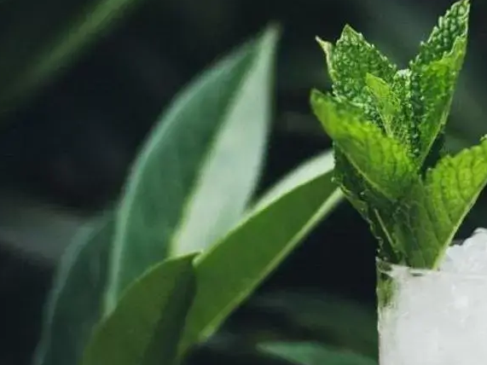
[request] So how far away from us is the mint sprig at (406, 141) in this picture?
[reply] Approx. 596 mm.
